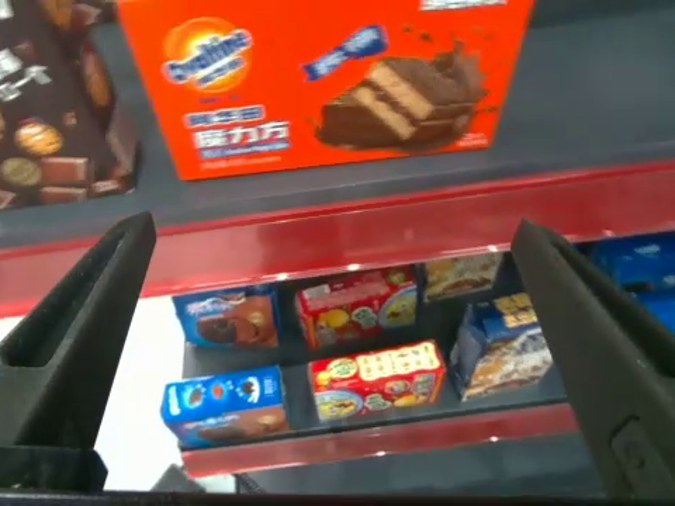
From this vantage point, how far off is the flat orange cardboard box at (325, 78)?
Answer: 18 cm.
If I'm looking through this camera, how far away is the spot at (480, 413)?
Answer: 47 cm.
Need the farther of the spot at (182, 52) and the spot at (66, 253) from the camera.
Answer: The spot at (66, 253).
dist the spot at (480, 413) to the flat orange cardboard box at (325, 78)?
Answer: 39 cm.
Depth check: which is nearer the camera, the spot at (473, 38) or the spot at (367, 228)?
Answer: The spot at (473, 38).
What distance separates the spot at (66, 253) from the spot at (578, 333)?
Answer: 19 cm.
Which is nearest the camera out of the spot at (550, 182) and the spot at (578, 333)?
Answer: The spot at (578, 333).
